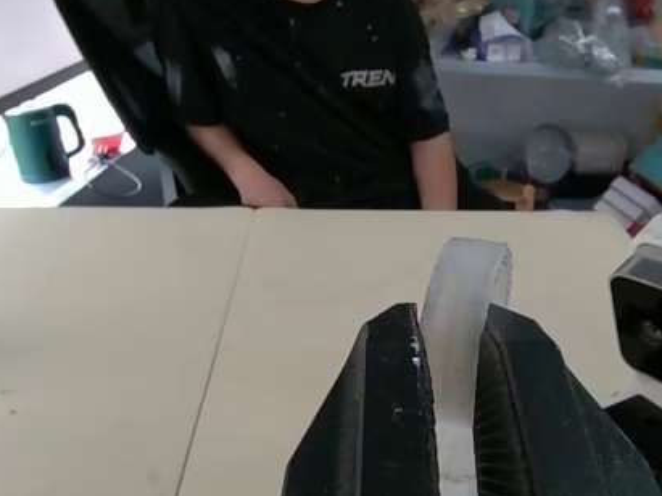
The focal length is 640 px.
[request] Find the distance between the black T-shirt at 308,63 and the camera.
[reply] Roughly 923 millimeters
[request] Please tell me the depth of the surface at 152,438 as seen from the camera.
[reply] Roughly 388 millimeters
[request] Looking at this photo, is the surface at 324,5 or the surface at 411,327 farther from where the picture was taken?
[reply] The surface at 324,5
